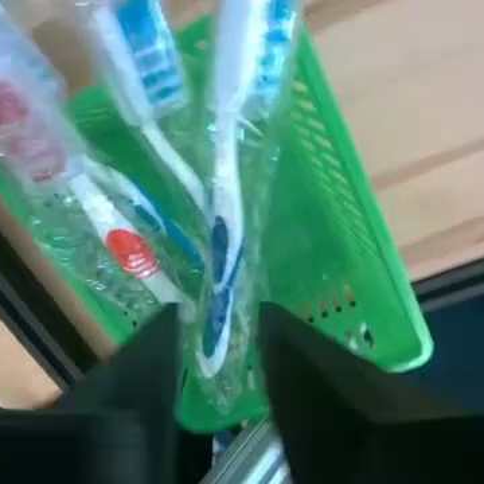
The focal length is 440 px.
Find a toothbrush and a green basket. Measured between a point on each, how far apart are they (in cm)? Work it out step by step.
Toothbrush: at (133, 41), depth ≈ 11.7 cm
Green basket: at (339, 283), depth ≈ 22.0 cm
Gap in the image plane ≈ 11.8 cm
Depth gap = 22.0 - 11.7 = 10.3 cm
Straight-line distance = √(gap in the image plane² + depth gap²) = √(11.8² + 10.3²) = 15.7 cm
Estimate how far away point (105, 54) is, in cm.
11.6
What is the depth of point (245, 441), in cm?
19.3
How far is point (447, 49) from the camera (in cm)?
17.8
